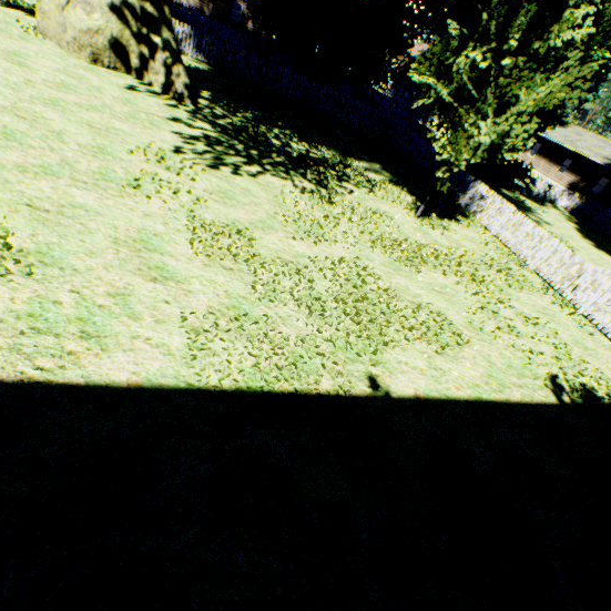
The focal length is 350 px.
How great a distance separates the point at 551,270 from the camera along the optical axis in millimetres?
12328

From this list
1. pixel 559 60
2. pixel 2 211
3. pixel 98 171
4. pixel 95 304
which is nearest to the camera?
pixel 95 304

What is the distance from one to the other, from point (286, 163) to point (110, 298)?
9.32 metres

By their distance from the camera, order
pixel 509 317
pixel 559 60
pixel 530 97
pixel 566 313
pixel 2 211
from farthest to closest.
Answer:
pixel 559 60
pixel 566 313
pixel 530 97
pixel 509 317
pixel 2 211

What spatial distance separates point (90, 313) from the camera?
4.40 metres

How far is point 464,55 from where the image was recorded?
10522mm

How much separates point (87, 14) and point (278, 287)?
11.6 metres

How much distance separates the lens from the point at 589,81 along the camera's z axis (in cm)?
3957

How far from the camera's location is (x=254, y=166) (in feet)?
35.6

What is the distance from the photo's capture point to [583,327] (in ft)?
34.6

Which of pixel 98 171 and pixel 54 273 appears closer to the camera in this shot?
pixel 54 273

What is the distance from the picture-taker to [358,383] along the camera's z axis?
5184 mm

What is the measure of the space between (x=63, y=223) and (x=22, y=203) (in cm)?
68

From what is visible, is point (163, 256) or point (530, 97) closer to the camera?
point (163, 256)

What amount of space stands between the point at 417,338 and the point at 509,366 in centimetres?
222

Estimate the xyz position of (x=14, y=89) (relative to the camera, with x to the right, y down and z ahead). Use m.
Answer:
(-6.62, -4.92, 8.43)

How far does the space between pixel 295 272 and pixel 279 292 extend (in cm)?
75

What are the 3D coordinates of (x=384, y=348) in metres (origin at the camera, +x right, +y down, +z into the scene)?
(1.35, 0.75, 5.99)

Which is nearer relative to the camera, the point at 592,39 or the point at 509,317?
the point at 509,317

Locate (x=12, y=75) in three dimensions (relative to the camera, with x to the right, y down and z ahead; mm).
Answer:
(-7076, -5541, 8951)

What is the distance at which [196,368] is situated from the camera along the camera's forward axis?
14.3 ft

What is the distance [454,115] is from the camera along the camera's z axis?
10756mm

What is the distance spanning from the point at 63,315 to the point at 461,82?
36.9ft
